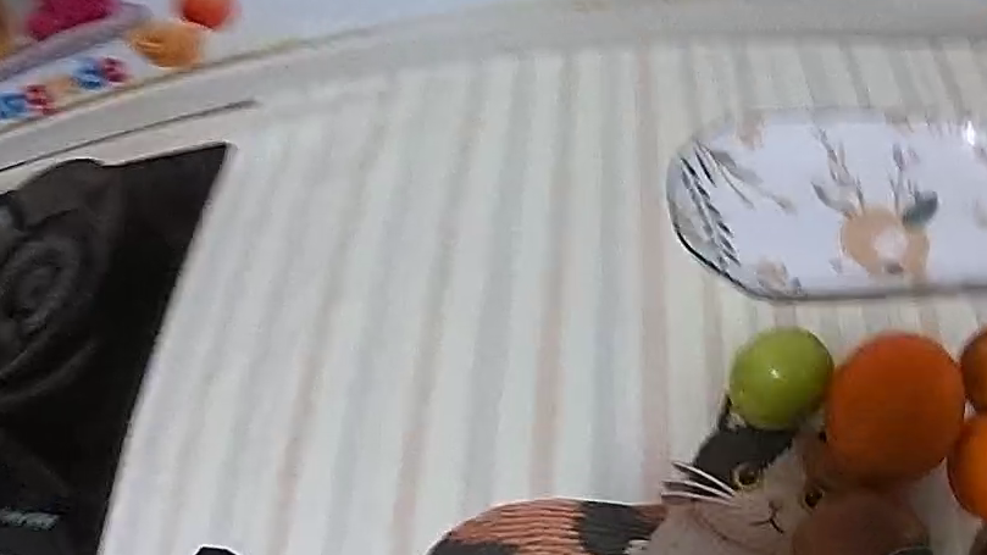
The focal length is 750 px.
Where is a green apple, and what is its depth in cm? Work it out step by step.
Location: (781, 372)
Endpoints: (780, 328), (780, 428)
Apparent size = 428 - 328 = 100 px
Actual size ≈ 5.3 cm
Depth = focal length × actual size / apparent size = 750 × 5.3 / 100 = 39.8 cm
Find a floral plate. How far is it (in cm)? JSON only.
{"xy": [787, 203], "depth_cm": 47.7}
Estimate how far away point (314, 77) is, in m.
0.625
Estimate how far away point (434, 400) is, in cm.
44.7
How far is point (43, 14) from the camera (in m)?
0.544
